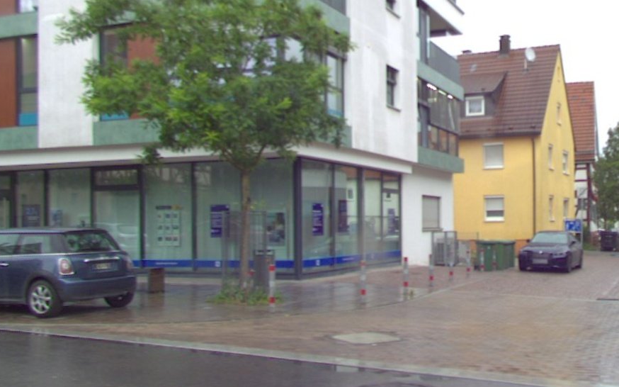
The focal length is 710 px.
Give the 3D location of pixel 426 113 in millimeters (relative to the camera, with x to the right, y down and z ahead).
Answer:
(4234, -2837, 25422)

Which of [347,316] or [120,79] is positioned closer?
[347,316]

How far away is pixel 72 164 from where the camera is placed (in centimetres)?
1987

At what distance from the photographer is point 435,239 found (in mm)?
26814

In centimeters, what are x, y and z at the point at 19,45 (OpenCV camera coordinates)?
(-761, -384, 2092)

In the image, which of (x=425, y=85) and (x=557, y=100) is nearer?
(x=425, y=85)

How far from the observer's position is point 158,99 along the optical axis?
13.1m

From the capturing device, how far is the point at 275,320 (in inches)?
471

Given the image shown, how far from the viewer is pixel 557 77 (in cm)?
3907

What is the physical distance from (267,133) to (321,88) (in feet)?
6.05

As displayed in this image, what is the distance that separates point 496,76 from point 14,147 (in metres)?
26.8

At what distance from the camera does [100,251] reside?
12.6m

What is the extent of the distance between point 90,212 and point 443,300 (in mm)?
11566

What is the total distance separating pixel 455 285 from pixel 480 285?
80 cm

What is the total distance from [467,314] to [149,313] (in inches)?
217

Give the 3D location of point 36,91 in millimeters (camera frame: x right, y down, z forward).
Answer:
(-7080, -2639, 20566)

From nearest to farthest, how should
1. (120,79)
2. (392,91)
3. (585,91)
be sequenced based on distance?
(120,79)
(392,91)
(585,91)

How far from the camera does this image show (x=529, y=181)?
116 feet

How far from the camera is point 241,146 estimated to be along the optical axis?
14.7 meters

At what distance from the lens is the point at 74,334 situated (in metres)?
10.8

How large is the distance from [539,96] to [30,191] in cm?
2484

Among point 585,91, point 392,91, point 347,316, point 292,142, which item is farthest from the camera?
point 585,91

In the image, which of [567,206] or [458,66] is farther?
[567,206]
